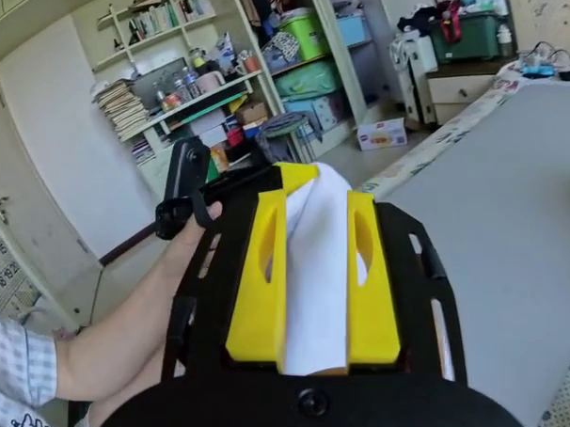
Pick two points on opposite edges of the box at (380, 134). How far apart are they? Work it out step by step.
Real size ≈ 56.4 cm
Edges: (357, 137), (405, 131)
Size in the image = √((405 − 357)² + (137 − 131)²) = 48 px
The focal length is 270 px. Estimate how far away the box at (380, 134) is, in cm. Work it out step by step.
Depth = focal length × real size / size in the image = 270 × 56.4 / 48 = 317.2 cm
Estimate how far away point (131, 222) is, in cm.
323.4
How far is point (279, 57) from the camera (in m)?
2.936
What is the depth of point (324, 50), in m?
3.193
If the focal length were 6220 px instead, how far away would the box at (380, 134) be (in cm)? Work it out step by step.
Depth = focal length × real size / size in the image = 6220 × 56.4 / 48 = 7308.5 cm
